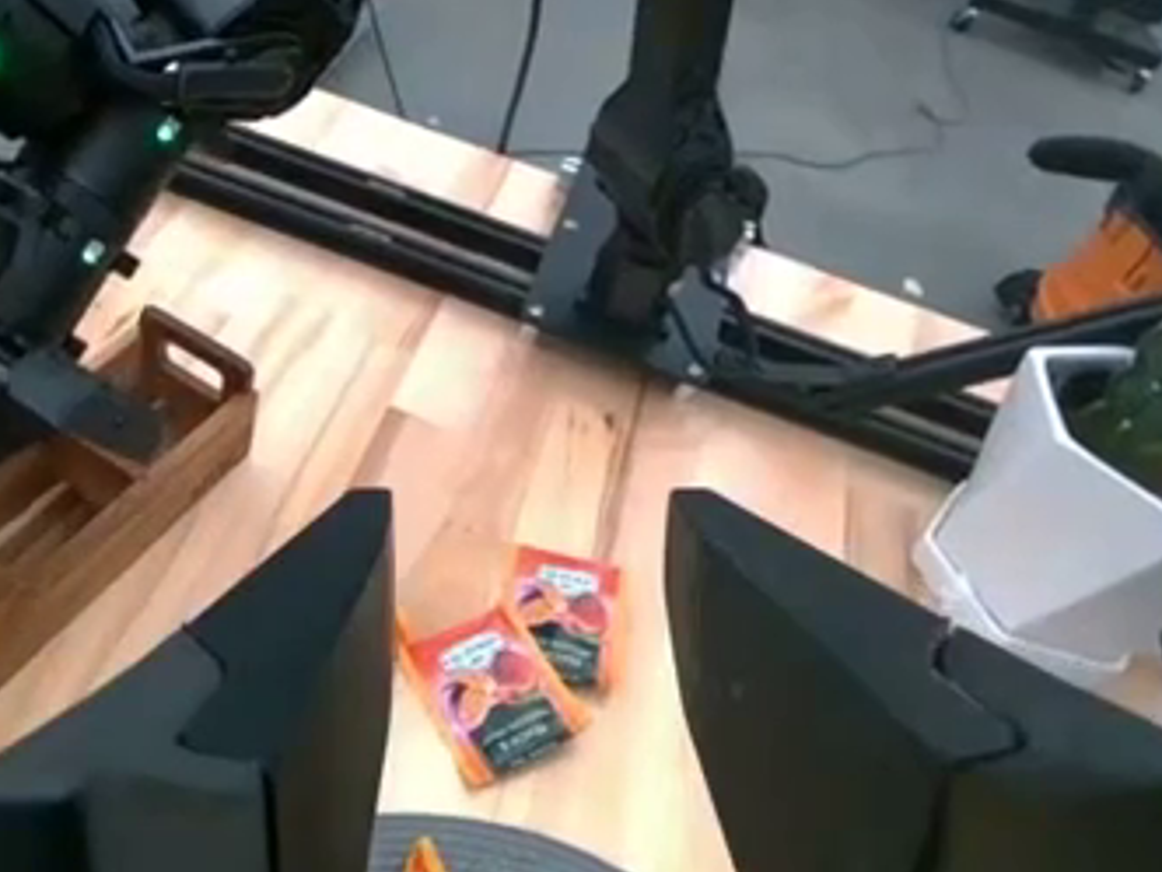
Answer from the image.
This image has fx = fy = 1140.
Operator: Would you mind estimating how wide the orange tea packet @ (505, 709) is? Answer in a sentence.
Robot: The width across the orange tea packet @ (505, 709) works out to 6.2 cm.
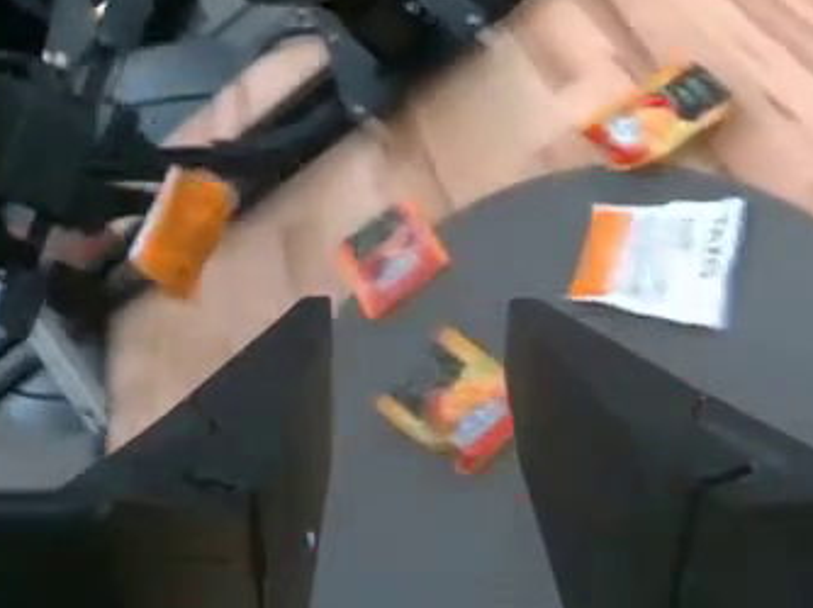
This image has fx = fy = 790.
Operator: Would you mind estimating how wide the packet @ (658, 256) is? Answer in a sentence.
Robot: The width across the packet @ (658, 256) works out to 7.5 cm.
